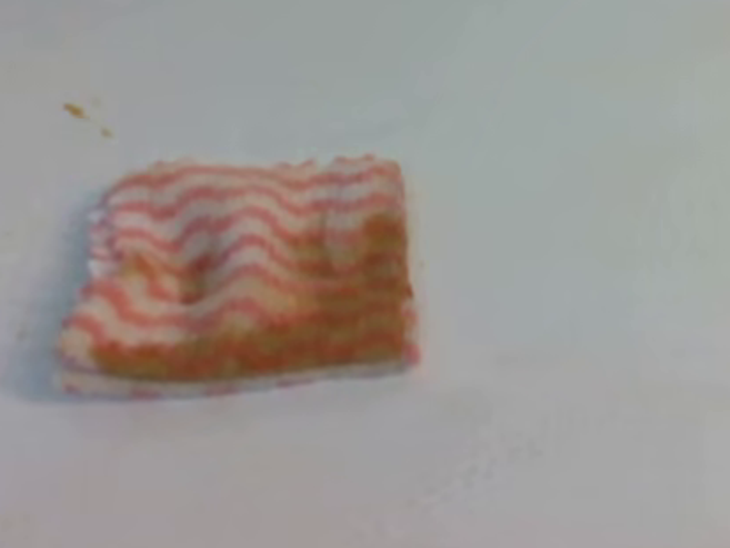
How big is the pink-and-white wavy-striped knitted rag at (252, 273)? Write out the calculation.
Physical size ~ 10.2 cm
Endpoints: (88, 282), (406, 265)
Size in the image = sqrt((406 - 88)**2 + (282 - 265)**2) = 318 px
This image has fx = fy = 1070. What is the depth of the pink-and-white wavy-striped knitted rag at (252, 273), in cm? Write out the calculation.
Depth = focal length * physical size / size in the image = 1070 * 10.2 / 318 = 34.3 cm
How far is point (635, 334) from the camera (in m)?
0.366
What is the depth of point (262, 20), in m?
0.515
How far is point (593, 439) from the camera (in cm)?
33.0
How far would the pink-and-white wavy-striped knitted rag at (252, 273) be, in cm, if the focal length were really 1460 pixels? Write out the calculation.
Depth = focal length * physical size / size in the image = 1460 * 10.2 / 318 = 46.8 cm
